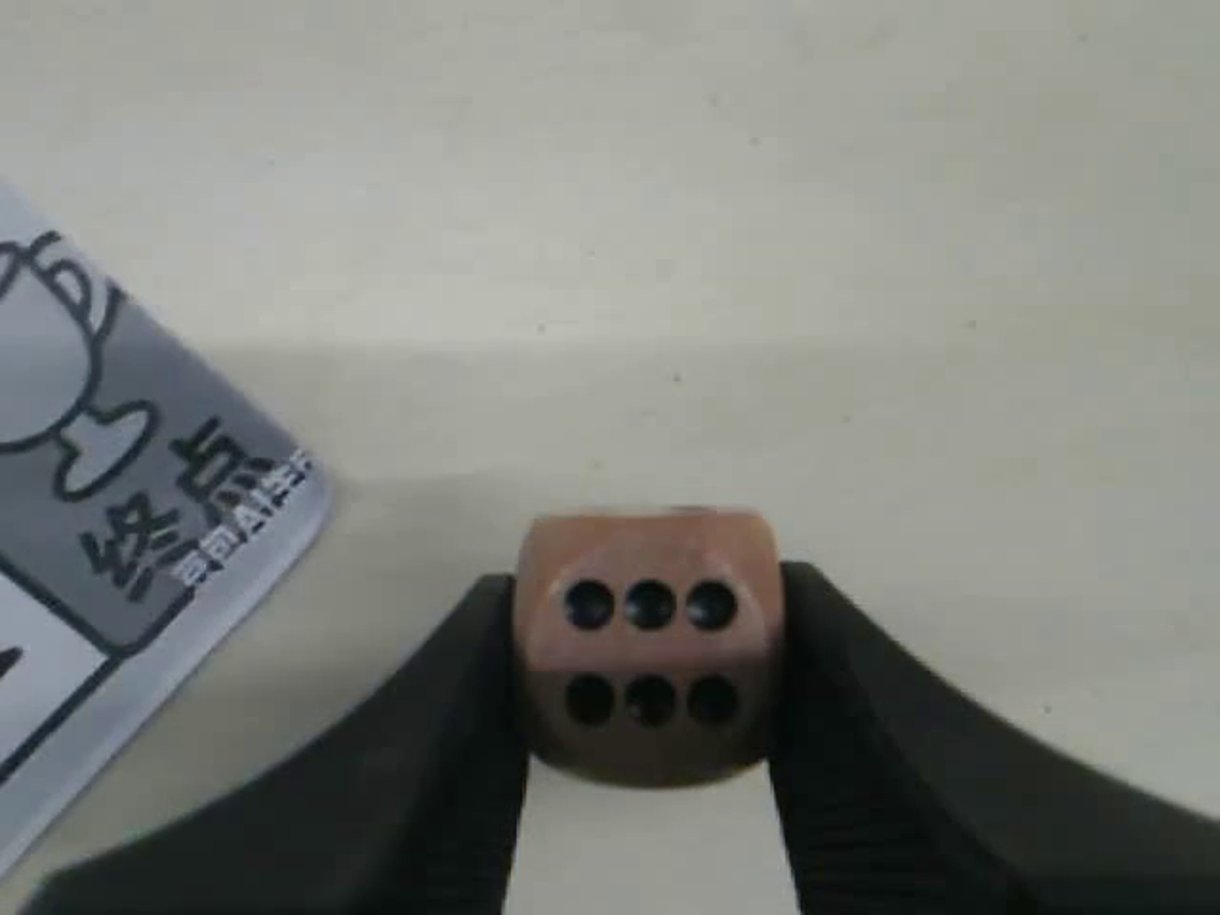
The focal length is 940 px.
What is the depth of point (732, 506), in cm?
21.1
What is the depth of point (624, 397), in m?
0.20
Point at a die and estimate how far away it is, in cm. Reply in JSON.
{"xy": [645, 610], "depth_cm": 10.6}
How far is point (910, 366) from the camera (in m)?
0.23
